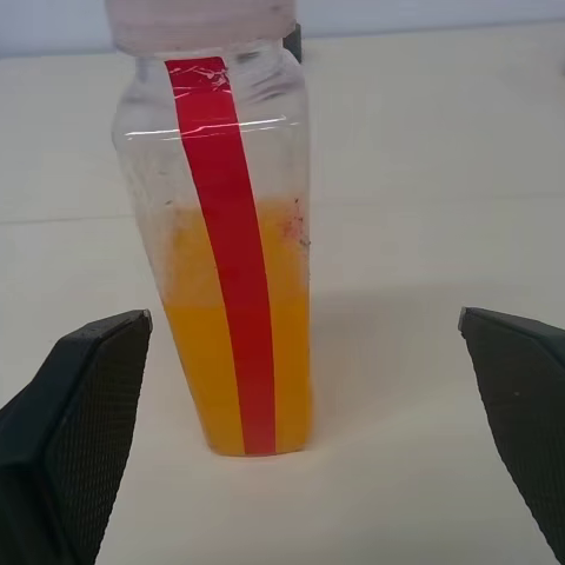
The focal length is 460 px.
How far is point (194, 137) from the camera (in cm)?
9.9
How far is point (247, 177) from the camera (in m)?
0.105
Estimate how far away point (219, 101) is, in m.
0.098
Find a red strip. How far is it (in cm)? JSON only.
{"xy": [208, 120], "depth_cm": 9.9}
